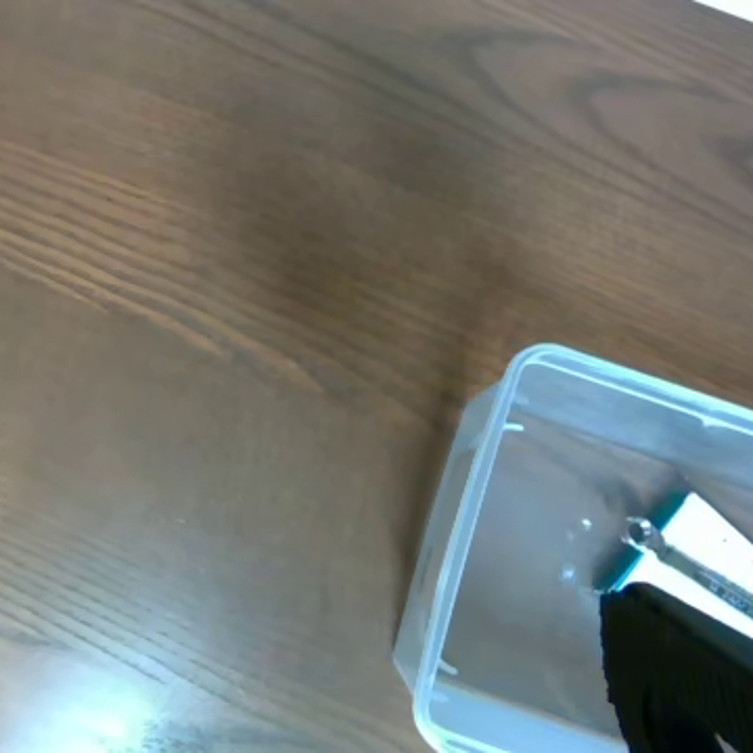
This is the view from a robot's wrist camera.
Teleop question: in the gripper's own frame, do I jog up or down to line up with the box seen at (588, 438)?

It's down in the gripper's frame.

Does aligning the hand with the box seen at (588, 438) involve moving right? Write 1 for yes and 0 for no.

1

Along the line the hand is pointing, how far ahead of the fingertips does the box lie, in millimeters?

275mm from the fingertips.

